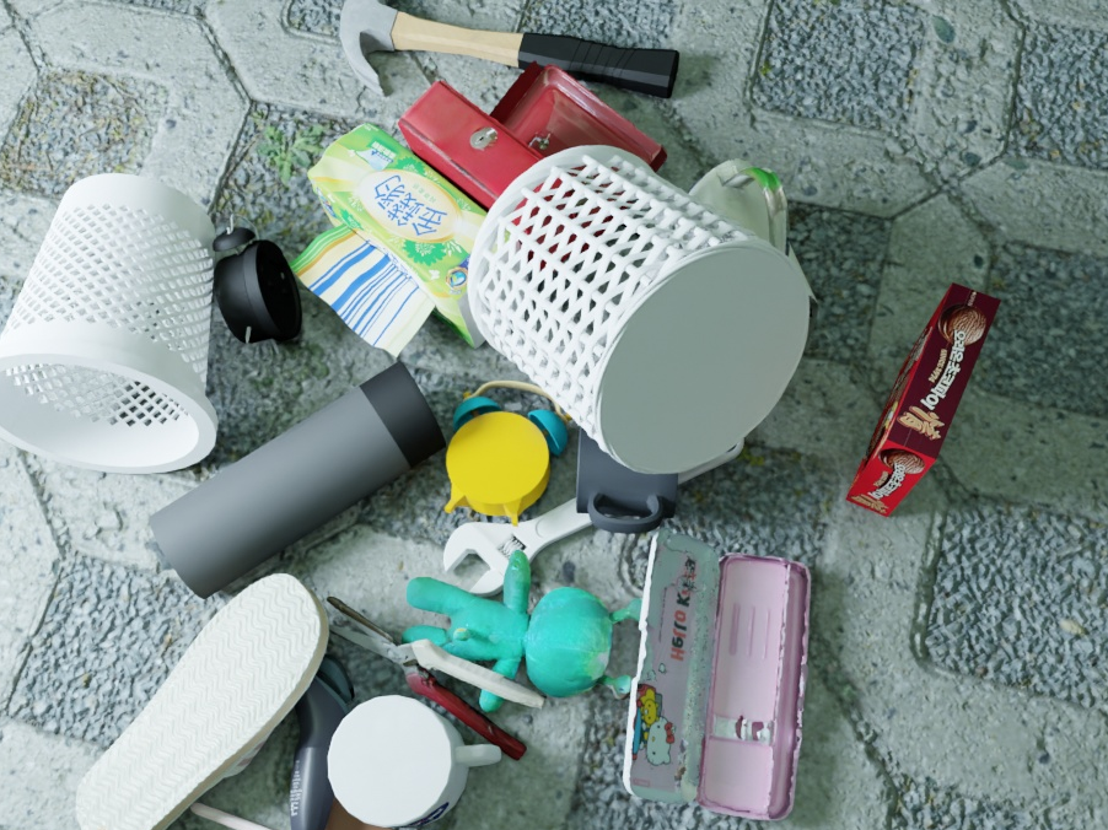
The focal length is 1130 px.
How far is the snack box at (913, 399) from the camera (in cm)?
86.6
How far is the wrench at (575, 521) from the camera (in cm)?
93.8
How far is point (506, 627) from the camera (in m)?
0.843
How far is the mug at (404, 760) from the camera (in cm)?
84.9
